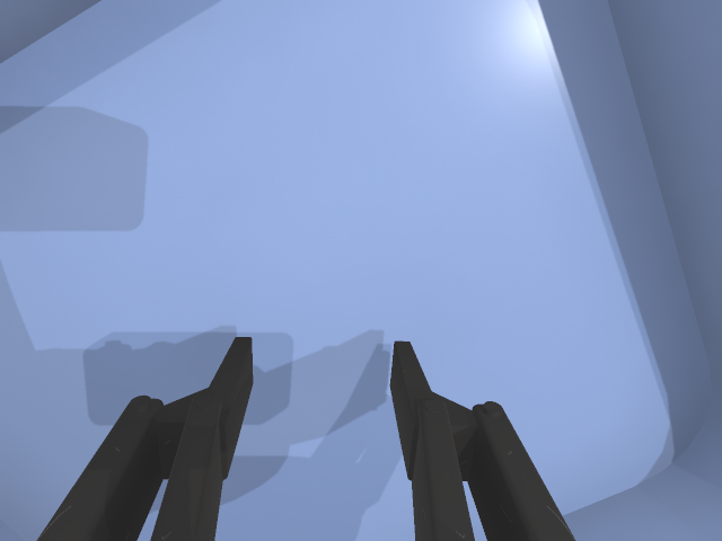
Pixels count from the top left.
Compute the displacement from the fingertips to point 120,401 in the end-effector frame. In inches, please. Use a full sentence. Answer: For the jaws to reach point 120,401, they need to travel 2.9 inches to the left, 0.9 inches down and 0.6 inches forward.
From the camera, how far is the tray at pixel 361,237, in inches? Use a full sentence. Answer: The z-distance from the camera to the tray is 6.1 inches.
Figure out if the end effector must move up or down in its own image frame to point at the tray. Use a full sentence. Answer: To point right at the tray, the image-frame shift for the gripper is up.
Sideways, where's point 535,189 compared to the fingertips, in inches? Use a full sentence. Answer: Taken left-right from the claw, point 535,189 is located 2.7 inches to the right.
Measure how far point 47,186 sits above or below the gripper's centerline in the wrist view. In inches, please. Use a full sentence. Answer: In the eye-in-hand camera, the up/down gap between the gripper's aim and point 47,186 is 2.2 inches up.
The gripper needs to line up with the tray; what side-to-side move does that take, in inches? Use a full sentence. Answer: To be in line with the tray, the fingertips should slide 0.5 inches to the right.
